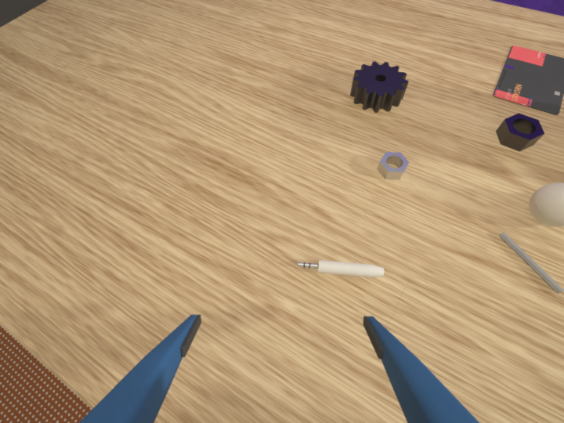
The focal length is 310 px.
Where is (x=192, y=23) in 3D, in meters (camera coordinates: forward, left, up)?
(0.365, 0.106, 0.221)

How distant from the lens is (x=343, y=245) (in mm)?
215

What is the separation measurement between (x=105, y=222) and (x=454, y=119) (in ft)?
0.98

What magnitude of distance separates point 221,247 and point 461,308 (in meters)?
0.16

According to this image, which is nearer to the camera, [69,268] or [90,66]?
[69,268]

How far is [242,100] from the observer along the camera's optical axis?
0.29m

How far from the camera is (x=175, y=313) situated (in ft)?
0.65

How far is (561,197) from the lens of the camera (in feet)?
0.64

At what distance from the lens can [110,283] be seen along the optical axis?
0.687ft

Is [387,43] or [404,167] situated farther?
[387,43]

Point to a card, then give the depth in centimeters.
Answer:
(532, 80), 28.9 centimeters

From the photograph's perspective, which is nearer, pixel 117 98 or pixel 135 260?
pixel 135 260

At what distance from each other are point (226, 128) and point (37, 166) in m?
0.16

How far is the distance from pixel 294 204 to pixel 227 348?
10.8 cm

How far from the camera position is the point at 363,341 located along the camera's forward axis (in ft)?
0.60

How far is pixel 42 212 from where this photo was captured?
241 millimetres

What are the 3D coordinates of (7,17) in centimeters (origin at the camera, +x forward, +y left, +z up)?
(38.2, 33.9, 24.0)

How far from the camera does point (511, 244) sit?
207mm

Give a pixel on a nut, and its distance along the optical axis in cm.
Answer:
[394, 160], 24.5 cm

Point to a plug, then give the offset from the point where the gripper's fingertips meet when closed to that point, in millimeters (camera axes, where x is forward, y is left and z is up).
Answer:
[345, 269], offset (31, -40, 21)

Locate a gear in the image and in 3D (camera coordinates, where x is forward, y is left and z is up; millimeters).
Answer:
(378, 86), at (269, -84, 109)
